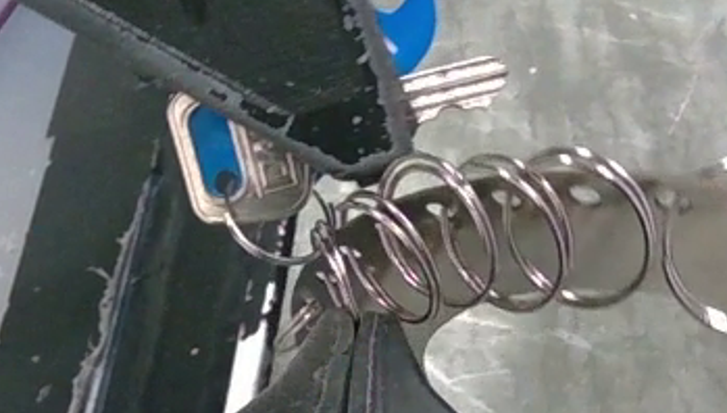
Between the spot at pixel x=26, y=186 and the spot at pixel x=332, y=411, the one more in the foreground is the spot at pixel x=332, y=411.
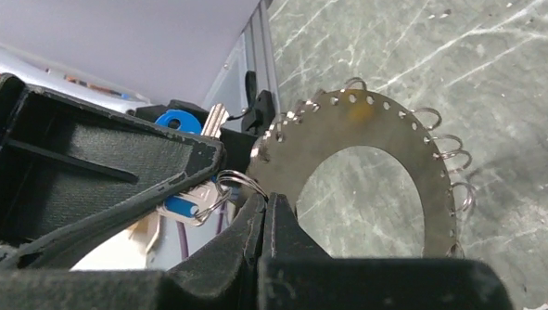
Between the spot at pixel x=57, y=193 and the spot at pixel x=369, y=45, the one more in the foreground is the spot at pixel x=57, y=193.
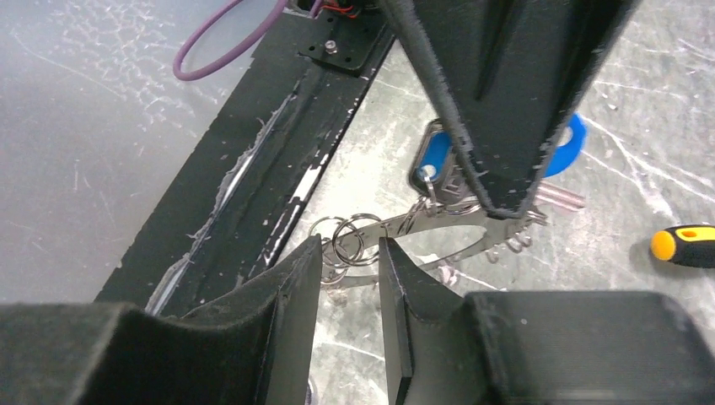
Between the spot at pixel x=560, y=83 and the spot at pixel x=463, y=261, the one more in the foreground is the spot at pixel x=560, y=83.
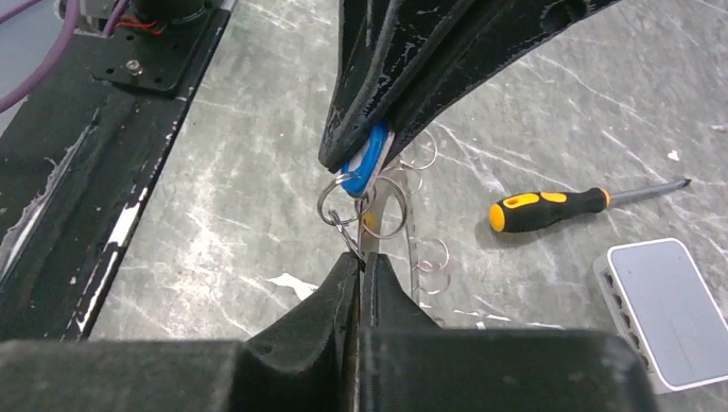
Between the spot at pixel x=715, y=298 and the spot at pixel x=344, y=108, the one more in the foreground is the spot at pixel x=344, y=108.
